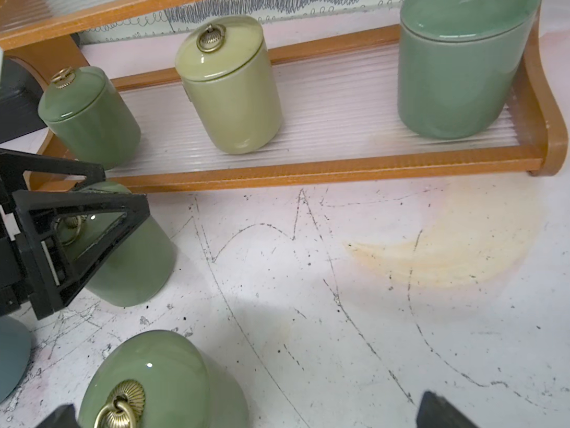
- Does a 14cm opening suffice to grasp the yellow-green canister seen at (222, 58) across its width? True or false?
- true
- Quick one: depth of the yellow-green canister seen at (222, 58), in cm? Reply in plain English.
- 27.4cm, roughly.
- Camera distance of the glossy olive-green cylindrical canister seen at (468, 14), in cm? Reply in plain English.
- Roughly 21.5cm.
